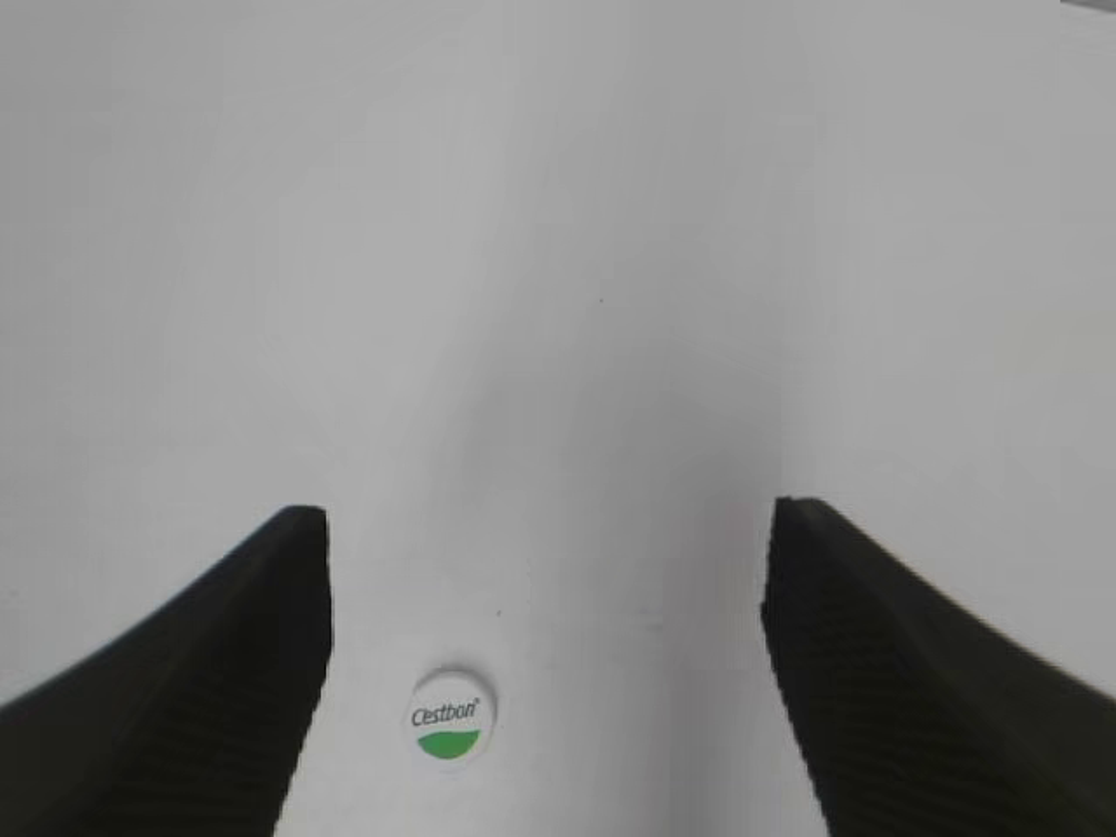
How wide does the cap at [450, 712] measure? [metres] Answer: 0.031 m.
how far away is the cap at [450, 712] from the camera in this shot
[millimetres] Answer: 300 mm.
